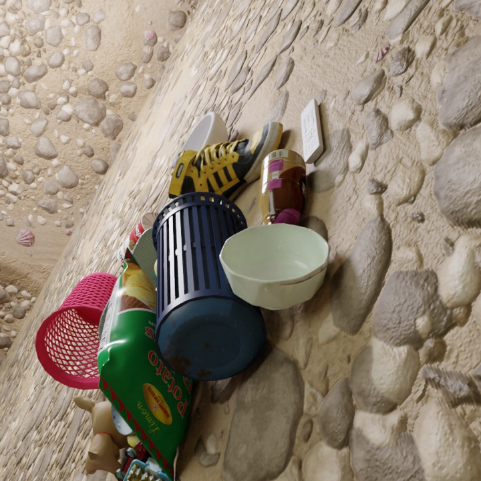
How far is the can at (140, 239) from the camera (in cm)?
130.1
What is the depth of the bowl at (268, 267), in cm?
66.7
